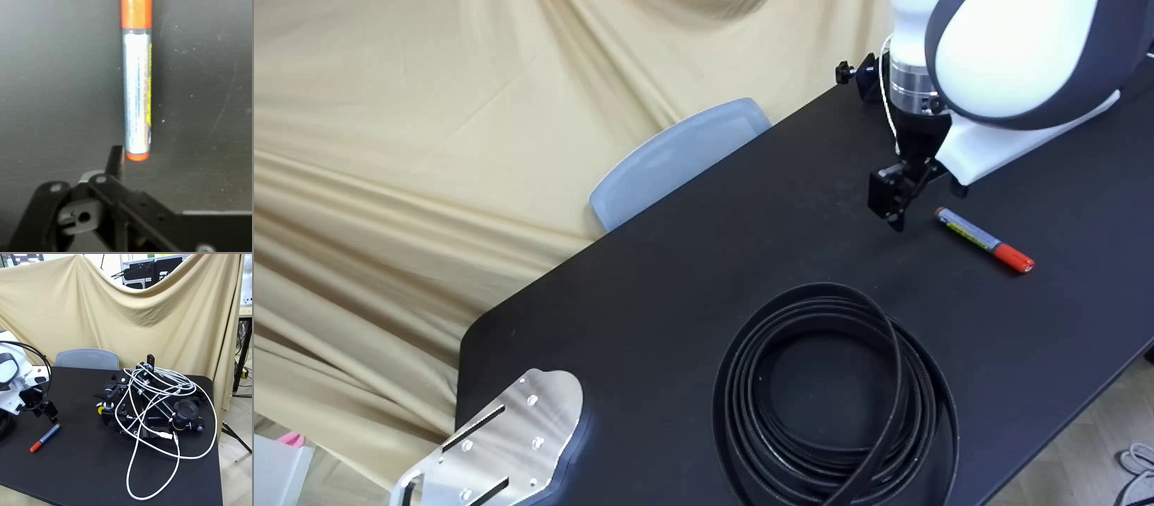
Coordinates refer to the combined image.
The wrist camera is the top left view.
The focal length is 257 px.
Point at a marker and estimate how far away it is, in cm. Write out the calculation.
Pixel: (137, 94)
Opposite edges: (123, 80), (151, 80)
Size in the image = 151 - 123 = 28 px
Real size ≈ 1.8 cm
Distance from the camera = focal length × real size / size in the image = 257 × 1.8 / 28 = 16.5 cm
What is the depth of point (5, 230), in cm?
24.6
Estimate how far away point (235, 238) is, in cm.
8.4
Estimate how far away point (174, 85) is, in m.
0.183
